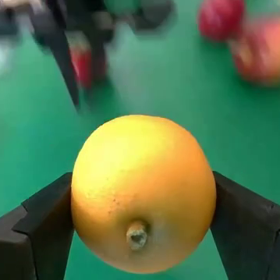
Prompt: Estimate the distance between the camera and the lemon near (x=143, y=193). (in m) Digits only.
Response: 0.076

